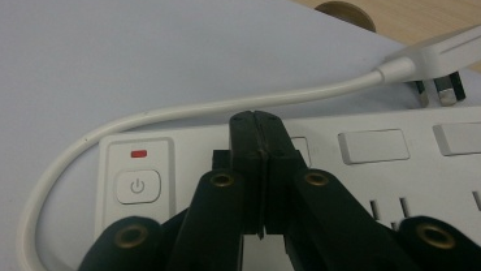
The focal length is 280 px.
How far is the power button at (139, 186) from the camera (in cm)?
11.2
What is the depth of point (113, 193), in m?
0.116
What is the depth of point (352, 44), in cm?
17.3
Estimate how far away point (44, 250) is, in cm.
13.0
